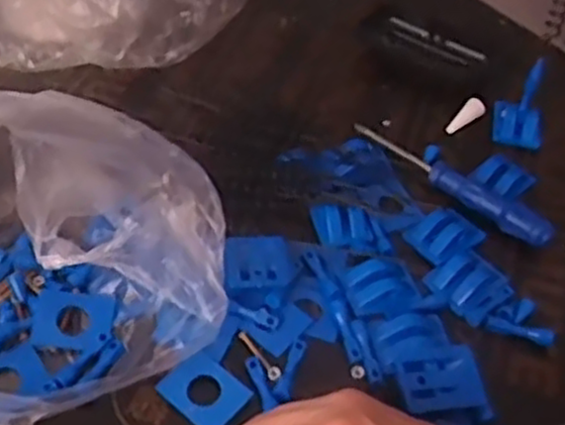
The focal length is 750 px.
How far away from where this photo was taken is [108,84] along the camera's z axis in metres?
0.557

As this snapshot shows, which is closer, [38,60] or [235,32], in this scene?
[38,60]

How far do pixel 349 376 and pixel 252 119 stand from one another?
8.16 inches

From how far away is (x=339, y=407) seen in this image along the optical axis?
0.305 metres

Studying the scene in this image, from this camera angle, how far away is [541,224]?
0.470 metres

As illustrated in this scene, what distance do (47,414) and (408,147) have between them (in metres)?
0.301

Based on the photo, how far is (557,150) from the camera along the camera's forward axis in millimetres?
550

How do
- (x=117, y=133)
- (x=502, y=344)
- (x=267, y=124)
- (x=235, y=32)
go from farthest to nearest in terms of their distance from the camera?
(x=235, y=32) → (x=267, y=124) → (x=502, y=344) → (x=117, y=133)

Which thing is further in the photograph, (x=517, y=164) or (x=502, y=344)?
(x=517, y=164)

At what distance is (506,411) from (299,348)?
113 mm

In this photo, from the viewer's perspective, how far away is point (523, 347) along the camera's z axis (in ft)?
1.404

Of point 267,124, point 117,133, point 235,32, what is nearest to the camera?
point 117,133

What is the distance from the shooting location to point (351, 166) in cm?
49.8

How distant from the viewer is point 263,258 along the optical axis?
1.441 ft

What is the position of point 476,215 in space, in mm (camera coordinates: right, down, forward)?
(126, 2, 490)

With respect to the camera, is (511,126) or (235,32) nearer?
(511,126)

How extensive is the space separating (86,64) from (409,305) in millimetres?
308

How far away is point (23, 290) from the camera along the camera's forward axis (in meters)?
0.419

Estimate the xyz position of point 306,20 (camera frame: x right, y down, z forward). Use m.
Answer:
(0.021, -0.168, 0.661)

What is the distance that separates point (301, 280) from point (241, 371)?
2.91 inches

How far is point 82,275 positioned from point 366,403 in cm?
19.4

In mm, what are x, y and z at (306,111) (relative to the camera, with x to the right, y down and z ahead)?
(17, -74, 552)

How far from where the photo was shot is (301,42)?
0.615 metres
